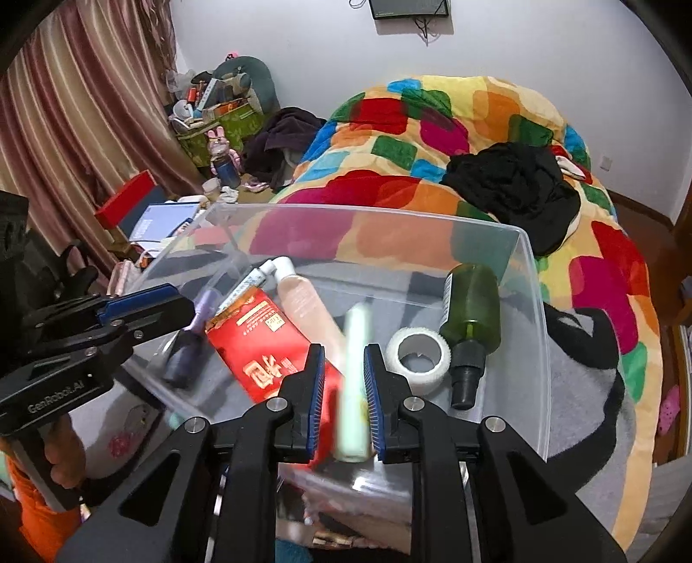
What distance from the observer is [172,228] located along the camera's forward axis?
71.0 cm

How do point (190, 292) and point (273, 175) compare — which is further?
point (273, 175)

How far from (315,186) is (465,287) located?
37.6 centimetres

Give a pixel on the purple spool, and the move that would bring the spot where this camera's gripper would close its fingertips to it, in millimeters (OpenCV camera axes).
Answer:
(203, 307), offset (-114, -20, 71)

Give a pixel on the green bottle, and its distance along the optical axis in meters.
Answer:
(473,303), 0.146 meters

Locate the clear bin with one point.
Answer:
[532, 277]

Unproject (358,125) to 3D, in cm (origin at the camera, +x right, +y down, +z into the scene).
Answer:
(4.8, -42.6, 61.1)

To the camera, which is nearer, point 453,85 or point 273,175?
point 453,85

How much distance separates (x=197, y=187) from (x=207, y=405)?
1.879m

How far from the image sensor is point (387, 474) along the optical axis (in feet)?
0.402

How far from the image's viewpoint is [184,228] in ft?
2.293

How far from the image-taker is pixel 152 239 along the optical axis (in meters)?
0.693

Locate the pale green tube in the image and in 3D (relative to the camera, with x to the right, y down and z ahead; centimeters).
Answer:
(355,381), at (0.8, 4.9, 13.4)

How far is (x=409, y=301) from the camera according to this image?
0.206 meters

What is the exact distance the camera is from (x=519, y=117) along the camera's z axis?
1.569 feet

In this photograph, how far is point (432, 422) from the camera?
69 mm

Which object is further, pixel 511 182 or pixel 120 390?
pixel 511 182

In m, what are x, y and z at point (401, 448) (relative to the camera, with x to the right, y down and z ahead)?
(0.017, 0.046, 0.065)

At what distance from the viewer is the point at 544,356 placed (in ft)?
0.272

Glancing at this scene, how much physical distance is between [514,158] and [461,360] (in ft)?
1.787

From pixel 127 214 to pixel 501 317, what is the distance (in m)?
1.184
